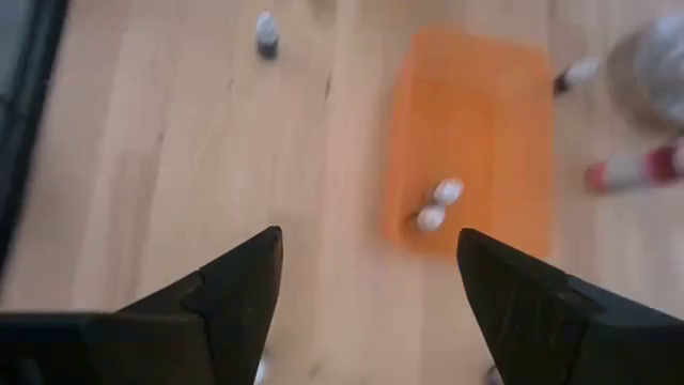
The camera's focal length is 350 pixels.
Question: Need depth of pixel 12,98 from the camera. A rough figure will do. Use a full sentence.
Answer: Along the camera's viewing axis, pixel 12,98 is 0.28 m out.

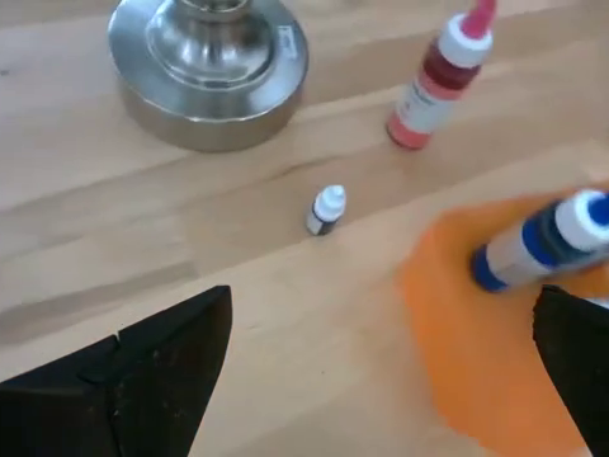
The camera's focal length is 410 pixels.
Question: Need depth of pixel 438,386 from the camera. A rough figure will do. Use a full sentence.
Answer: Along the camera's viewing axis, pixel 438,386 is 0.25 m out.

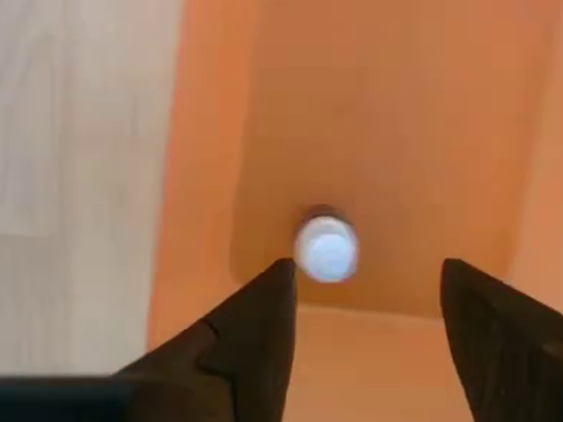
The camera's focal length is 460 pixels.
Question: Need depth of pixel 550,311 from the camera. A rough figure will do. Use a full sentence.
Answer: Along the camera's viewing axis, pixel 550,311 is 0.07 m out.

